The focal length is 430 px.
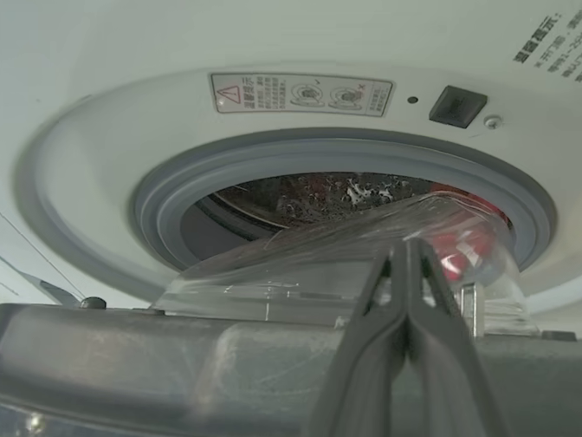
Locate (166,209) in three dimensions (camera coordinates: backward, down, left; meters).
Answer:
(-0.322, -0.006, 0.083)

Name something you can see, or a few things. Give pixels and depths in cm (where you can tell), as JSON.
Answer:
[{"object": "clothes", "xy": [474, 247]}, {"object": "washing machine door", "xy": [184, 369]}, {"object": "grey gasket", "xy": [357, 152], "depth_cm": 22.5}, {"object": "steel drum", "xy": [306, 200]}]

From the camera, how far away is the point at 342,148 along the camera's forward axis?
225mm

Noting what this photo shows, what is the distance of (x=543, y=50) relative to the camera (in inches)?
5.28

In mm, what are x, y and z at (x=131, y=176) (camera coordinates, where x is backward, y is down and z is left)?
(-293, -25, 96)

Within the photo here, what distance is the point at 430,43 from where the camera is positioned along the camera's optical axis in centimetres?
14.4

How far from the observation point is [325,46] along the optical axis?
0.155m

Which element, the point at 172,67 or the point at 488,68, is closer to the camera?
the point at 488,68

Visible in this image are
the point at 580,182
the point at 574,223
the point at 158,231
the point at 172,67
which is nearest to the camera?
the point at 172,67

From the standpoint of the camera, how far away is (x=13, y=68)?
0.193 m

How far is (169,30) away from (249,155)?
0.089 m

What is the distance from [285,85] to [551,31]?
4.44 inches

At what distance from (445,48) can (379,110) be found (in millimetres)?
60

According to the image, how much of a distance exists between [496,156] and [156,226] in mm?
256

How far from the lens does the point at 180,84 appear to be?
0.213 m

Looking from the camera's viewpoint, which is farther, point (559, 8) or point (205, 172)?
point (205, 172)

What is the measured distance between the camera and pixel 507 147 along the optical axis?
0.203 m

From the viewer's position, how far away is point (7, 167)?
27.1 cm
